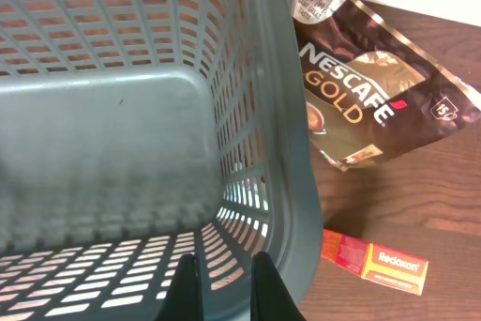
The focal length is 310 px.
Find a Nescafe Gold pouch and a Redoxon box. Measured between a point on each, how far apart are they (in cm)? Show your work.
Nescafe Gold pouch: pixel (388, 102), depth ≈ 31.9 cm
Redoxon box: pixel (380, 264), depth ≈ 31.4 cm
Difference across the image ≈ 16.9 cm
Depth difference = 31.9 − 31.4 = 0.5 cm
Distance = √(difference across the image² + depth difference²) = √(16.9² + 0.5²) = 16.9 cm
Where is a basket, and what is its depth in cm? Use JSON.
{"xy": [124, 162], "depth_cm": 41.4}
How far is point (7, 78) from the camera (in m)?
0.399
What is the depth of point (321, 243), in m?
0.176
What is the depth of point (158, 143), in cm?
42.0
